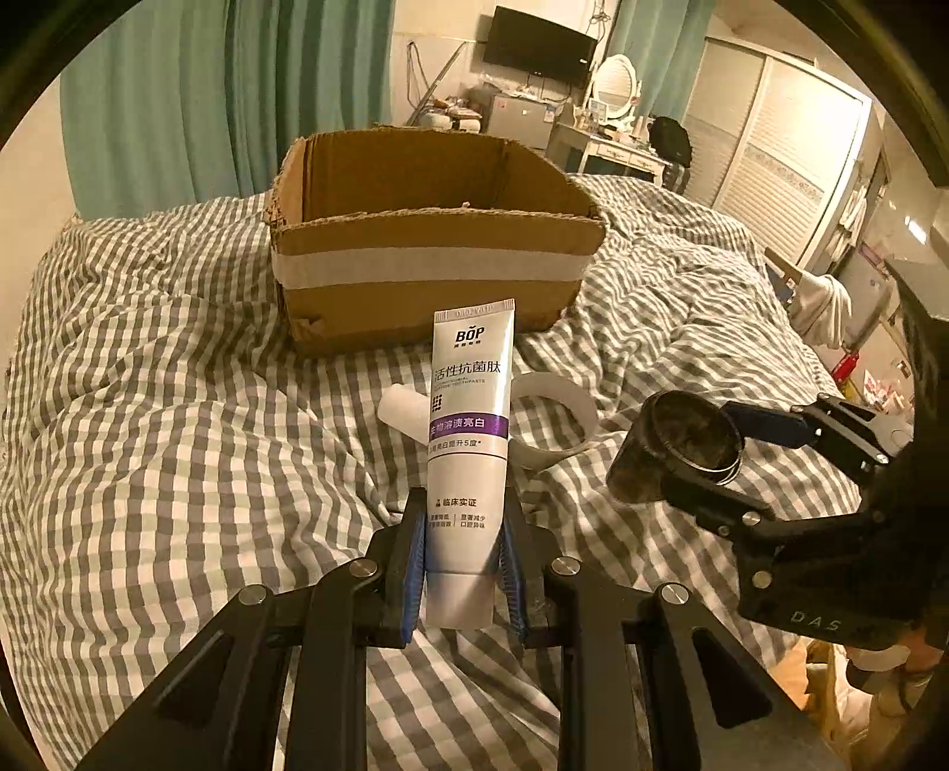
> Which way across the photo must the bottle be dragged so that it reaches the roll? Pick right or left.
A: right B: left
A
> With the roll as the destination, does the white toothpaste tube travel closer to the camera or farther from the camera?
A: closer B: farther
B
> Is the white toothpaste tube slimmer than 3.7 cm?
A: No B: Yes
B
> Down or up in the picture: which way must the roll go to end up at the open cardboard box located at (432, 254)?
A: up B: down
A
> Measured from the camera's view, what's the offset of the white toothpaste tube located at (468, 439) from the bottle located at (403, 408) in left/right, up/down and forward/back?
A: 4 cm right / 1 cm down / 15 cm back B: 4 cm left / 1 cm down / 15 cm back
A
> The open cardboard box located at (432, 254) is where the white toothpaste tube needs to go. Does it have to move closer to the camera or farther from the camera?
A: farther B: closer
A
